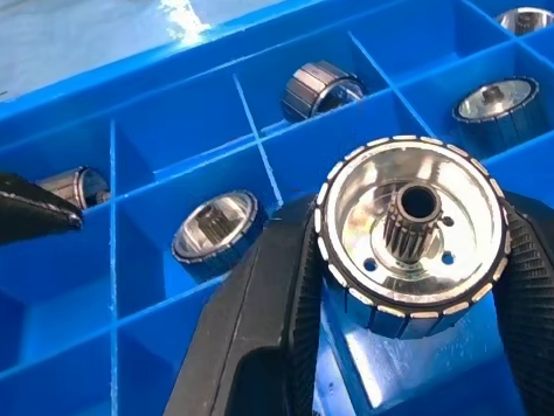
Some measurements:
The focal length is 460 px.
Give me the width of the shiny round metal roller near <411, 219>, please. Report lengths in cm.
3.4 centimeters
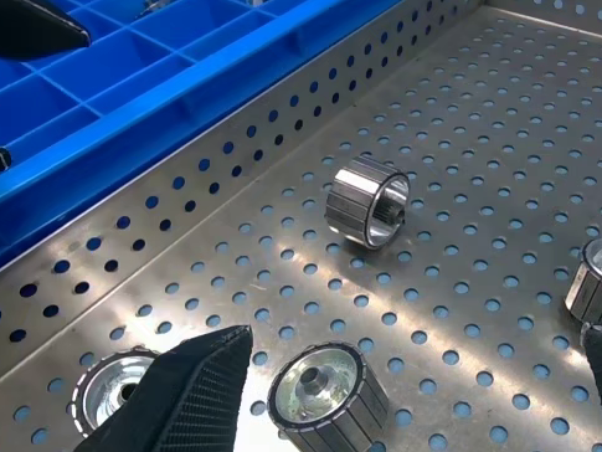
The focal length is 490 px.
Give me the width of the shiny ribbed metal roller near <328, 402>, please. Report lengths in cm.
3.4 centimeters
